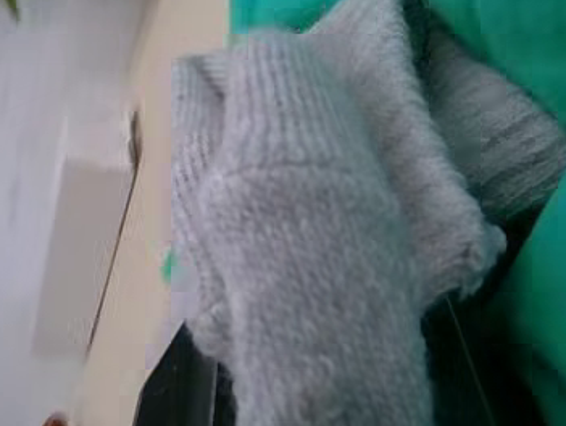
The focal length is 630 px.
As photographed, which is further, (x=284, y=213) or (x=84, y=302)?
(x=84, y=302)

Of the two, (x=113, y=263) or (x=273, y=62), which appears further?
(x=113, y=263)

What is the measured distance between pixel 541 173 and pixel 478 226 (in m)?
0.013

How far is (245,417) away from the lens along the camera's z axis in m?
0.056

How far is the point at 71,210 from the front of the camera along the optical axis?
1.882ft

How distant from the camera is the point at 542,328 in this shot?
66 mm

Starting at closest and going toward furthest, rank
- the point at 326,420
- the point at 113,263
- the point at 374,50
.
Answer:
the point at 326,420 → the point at 374,50 → the point at 113,263

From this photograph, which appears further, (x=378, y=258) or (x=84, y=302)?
(x=84, y=302)

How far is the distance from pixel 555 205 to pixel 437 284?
14mm

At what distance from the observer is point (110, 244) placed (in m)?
0.613

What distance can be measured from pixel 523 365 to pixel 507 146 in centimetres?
2.5

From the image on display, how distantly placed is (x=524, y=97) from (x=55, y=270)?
1.996ft

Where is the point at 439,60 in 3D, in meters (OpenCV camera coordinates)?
(0.021, -0.020, 0.084)

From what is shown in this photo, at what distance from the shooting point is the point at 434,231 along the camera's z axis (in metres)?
0.066

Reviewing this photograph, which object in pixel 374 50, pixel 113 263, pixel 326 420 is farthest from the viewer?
pixel 113 263

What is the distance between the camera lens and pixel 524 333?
2.66 inches

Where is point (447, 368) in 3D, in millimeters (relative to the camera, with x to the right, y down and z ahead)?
(17, 16, 65)

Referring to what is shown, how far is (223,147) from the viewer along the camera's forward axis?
6.5cm

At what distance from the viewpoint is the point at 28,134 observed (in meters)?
0.715

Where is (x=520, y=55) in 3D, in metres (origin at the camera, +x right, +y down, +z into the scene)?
(0.027, -0.018, 0.071)

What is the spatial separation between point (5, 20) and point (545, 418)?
2.380 feet

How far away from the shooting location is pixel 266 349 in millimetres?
56
